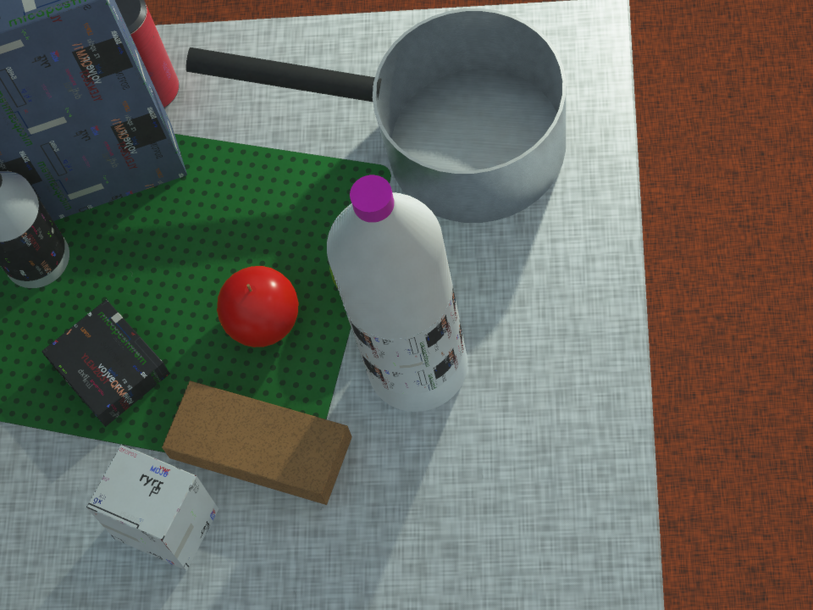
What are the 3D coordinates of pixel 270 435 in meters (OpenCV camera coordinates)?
(-0.115, 0.111, 1.445)

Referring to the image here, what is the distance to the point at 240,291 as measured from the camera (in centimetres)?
146.7

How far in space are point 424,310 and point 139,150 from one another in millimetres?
373

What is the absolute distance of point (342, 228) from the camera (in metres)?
1.256

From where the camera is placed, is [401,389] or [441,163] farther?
[441,163]

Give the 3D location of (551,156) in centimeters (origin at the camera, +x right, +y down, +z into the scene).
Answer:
(12.8, -13.1, 150.6)

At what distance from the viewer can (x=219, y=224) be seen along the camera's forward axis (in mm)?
1572

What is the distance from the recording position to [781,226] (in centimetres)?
248.8

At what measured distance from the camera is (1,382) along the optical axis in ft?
5.014

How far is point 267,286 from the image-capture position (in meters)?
1.467

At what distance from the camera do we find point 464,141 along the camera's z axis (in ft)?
5.175

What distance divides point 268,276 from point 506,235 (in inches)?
8.71

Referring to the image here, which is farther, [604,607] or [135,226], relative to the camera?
[135,226]

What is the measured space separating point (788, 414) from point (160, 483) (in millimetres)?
1226

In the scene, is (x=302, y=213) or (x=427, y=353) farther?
(x=302, y=213)

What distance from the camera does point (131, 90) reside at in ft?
4.778

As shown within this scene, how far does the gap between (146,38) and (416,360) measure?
408 millimetres
